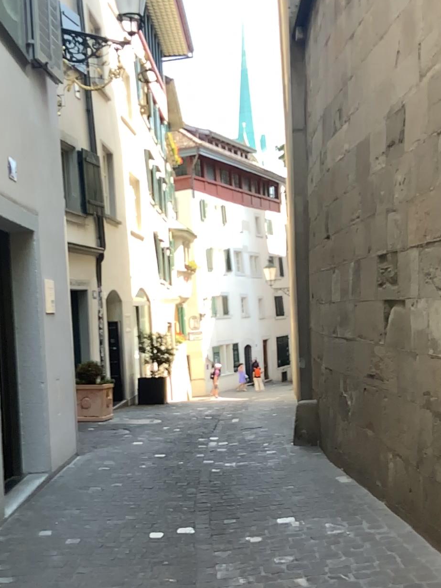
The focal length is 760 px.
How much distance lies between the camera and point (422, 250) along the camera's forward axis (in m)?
4.18

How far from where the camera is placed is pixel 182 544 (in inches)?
174

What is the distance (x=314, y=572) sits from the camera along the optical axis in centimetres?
379

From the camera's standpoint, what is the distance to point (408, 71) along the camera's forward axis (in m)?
4.39

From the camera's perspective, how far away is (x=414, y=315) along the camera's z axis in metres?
4.33

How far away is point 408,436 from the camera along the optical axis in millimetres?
4443
